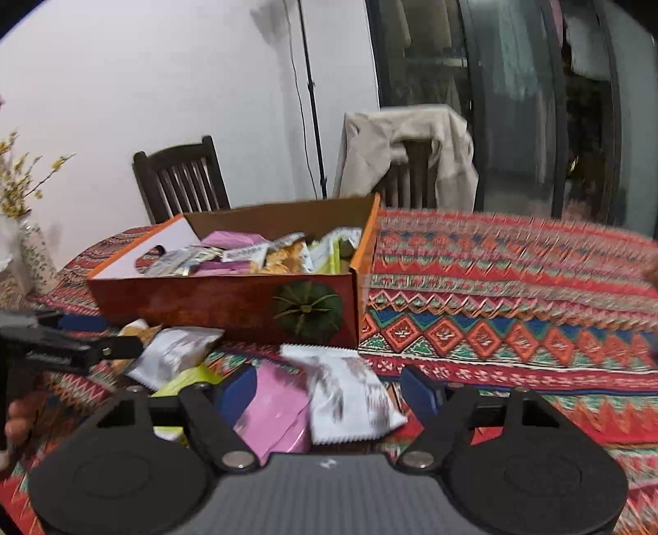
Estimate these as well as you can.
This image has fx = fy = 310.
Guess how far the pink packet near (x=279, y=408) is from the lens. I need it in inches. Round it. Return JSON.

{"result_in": 6}

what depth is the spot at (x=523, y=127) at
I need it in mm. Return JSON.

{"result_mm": 1776}

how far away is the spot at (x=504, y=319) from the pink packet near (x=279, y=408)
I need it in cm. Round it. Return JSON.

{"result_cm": 20}

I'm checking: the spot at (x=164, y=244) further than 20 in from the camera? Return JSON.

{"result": false}

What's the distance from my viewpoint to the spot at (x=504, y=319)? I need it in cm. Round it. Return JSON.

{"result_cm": 24}

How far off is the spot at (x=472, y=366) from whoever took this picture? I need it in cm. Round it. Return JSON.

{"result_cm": 20}

